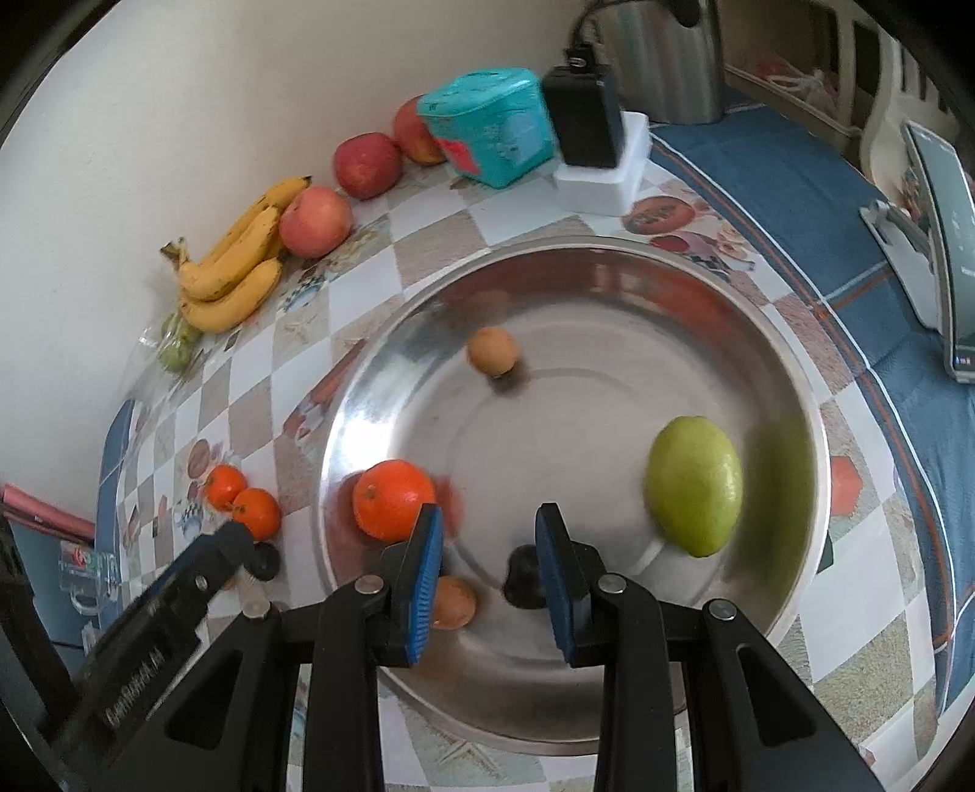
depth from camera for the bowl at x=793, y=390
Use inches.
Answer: It's 4.4 inches away.
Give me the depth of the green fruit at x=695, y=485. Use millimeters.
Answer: Roughly 113 millimeters from the viewpoint.
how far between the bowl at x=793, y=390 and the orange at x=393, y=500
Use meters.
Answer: Looks like 0.175 meters.
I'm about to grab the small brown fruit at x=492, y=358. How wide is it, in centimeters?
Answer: Looks like 2.7 centimeters.
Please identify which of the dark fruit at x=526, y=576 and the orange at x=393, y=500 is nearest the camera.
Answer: Looks like the dark fruit.
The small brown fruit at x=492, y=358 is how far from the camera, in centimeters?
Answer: Approximately 18.0 centimeters.
